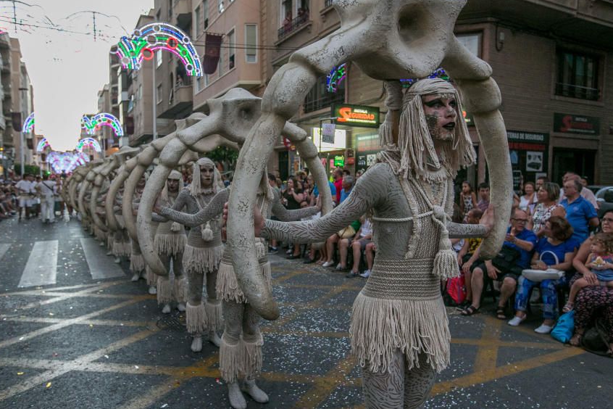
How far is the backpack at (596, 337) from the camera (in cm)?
462.1
